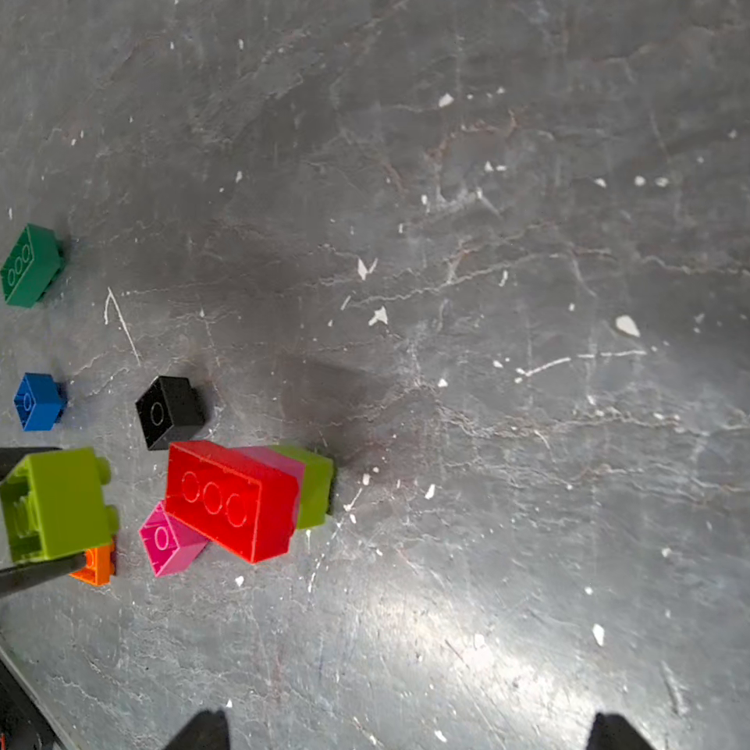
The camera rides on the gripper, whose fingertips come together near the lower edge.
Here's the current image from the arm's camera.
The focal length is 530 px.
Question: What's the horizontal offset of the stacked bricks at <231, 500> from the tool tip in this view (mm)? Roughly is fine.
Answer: Left by 79 millimeters

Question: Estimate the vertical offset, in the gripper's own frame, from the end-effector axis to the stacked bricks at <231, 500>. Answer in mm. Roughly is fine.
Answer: Down by 32 millimeters

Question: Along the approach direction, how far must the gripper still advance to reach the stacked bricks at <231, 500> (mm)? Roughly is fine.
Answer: 122 millimeters

